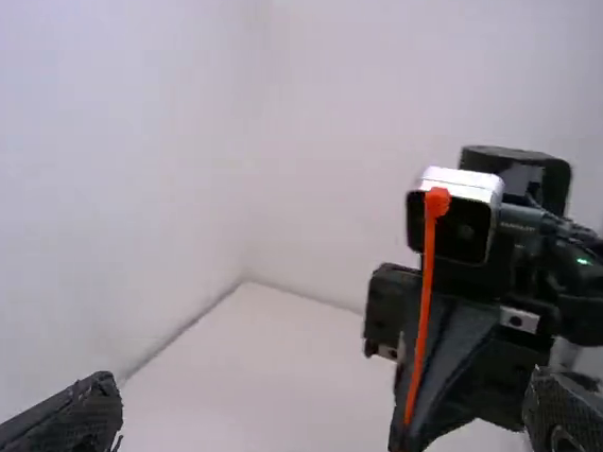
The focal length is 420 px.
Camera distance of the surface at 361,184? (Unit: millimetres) about 948 mm
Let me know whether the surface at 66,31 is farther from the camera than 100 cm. no
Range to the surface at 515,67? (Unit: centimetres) about 77.9 cm
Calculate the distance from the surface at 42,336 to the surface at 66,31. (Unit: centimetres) about 37.7 cm
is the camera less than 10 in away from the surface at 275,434 no
